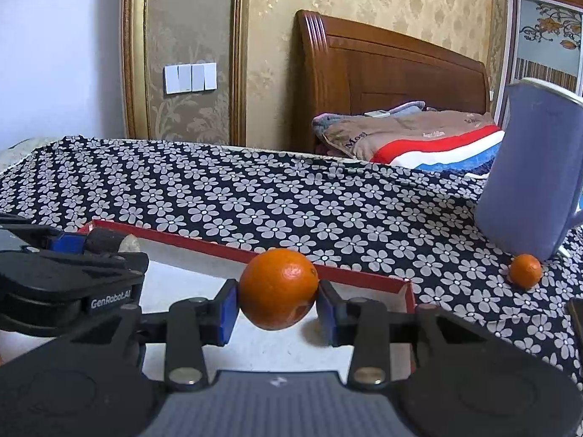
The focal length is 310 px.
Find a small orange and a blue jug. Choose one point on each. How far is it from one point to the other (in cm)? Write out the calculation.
Small orange: at (278, 282), depth ~ 12.9 cm
Blue jug: at (526, 207), depth ~ 31.7 cm
Difference in the image plane ~ 32.8 cm
Depth difference = 31.7 - 12.9 = 18.8 cm
Distance = sqrt(difference in the image plane**2 + depth difference**2) = sqrt(32.8**2 + 18.8**2) = 37.8 cm
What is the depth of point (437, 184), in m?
0.509
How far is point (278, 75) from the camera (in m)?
1.122
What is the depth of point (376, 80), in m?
1.258
